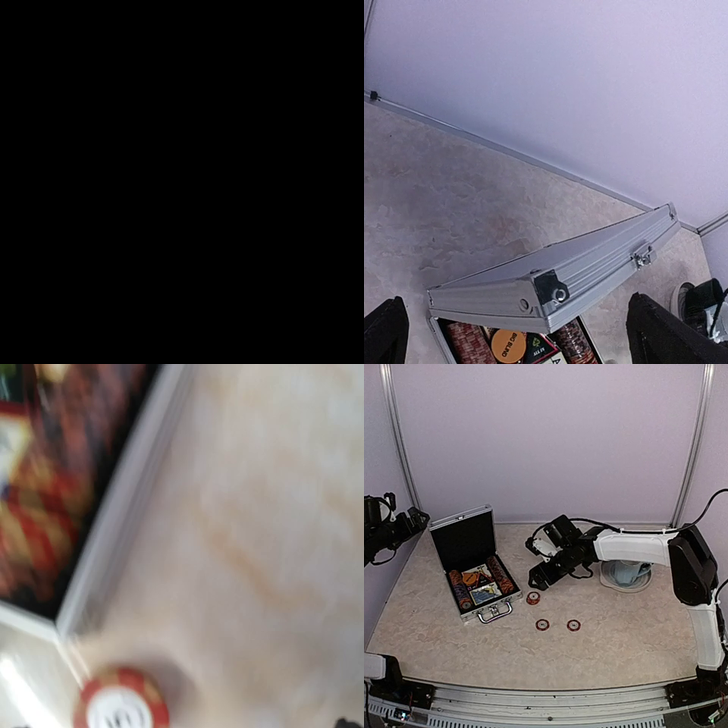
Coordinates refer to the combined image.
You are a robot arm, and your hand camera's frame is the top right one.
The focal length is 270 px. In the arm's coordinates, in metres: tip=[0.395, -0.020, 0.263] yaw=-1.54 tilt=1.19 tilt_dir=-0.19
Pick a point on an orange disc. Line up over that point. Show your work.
Orange disc: pixel (508, 345)
Where the gripper would land: (414, 343)
Offset right in the image: about 0.111 m
Offset up in the image: about 0.007 m
Image right, in the arm's axes = (cos(yaw), sin(yaw)) = (cos(-1.54), sin(-1.54)) = (0.031, -1.000)
Image up, in the arm's axes = (-sin(yaw), cos(yaw)) = (1.000, 0.031)
Move = offset right * image right + offset up * image up = 0.111 * (0.031, -1.000) + 0.007 * (1.000, 0.031) = (0.010, -0.111) m
Goal = tip + move = (0.395, -0.020) + (0.010, -0.111) = (0.405, -0.131) m
Distance to move = sqrt(0.010^2 + (-0.111)^2) = 0.111 m
Lined up already (within 0.02 m)? 0.111 >= 0.02, so no
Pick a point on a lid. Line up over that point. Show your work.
Lid: pixel (573, 265)
Where the gripper would land: (414, 343)
Offset right in the image: about 0.043 m
Offset up in the image: about 0.032 m
Image right, in the arm's axes = (cos(yaw), sin(yaw)) = (cos(-1.54), sin(-1.54)) = (0.031, -1.000)
Image up, in the arm's axes = (-sin(yaw), cos(yaw)) = (1.000, 0.031)
Move = offset right * image right + offset up * image up = 0.043 * (0.031, -1.000) + 0.032 * (1.000, 0.031) = (0.033, -0.042) m
Goal = tip + move = (0.395, -0.020) + (0.033, -0.042) = (0.428, -0.062) m
Distance to move = sqrt(0.033^2 + (-0.042)^2) = 0.053 m
Lined up already (within 0.02 m)? 0.053 >= 0.02, so no
